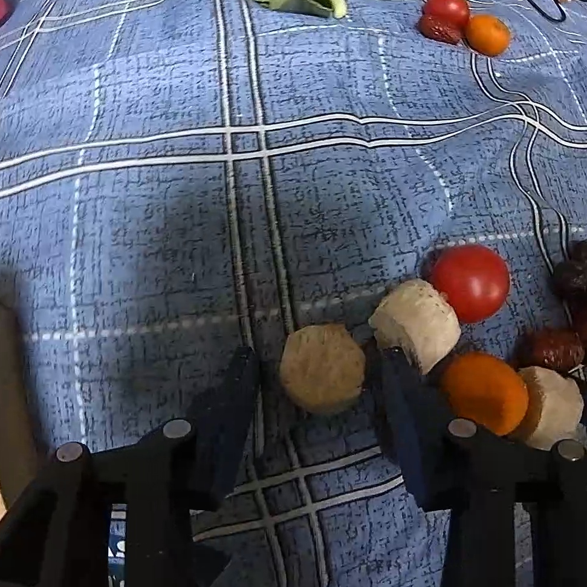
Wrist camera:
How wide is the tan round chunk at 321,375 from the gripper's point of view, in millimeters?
28 millimeters.

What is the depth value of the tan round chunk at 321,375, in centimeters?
11.1 centimeters.

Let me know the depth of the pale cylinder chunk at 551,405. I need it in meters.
0.106 meters.

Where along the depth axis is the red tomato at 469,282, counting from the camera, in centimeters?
12.4 centimeters.

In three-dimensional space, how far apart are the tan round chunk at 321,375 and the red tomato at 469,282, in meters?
0.061 meters.

